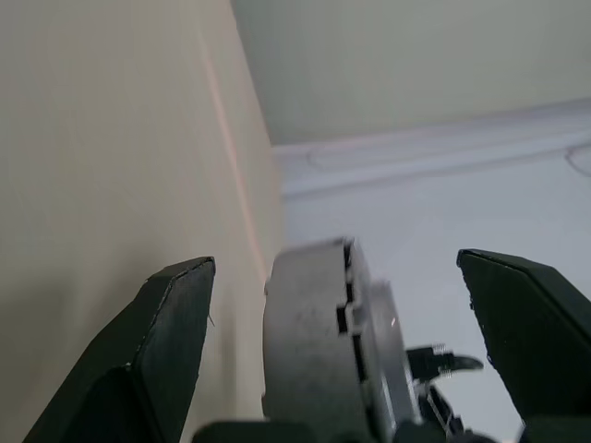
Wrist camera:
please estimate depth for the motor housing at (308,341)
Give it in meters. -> 0.083 m
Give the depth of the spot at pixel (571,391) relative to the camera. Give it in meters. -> 0.063 m
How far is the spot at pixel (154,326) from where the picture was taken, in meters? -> 0.067 m
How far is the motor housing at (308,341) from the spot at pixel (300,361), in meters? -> 0.005 m
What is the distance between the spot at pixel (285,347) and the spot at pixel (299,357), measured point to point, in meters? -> 0.004 m
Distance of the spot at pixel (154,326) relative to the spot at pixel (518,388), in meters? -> 0.077 m
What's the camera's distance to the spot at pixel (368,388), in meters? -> 0.076 m
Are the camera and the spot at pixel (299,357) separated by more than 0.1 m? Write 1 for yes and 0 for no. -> 0
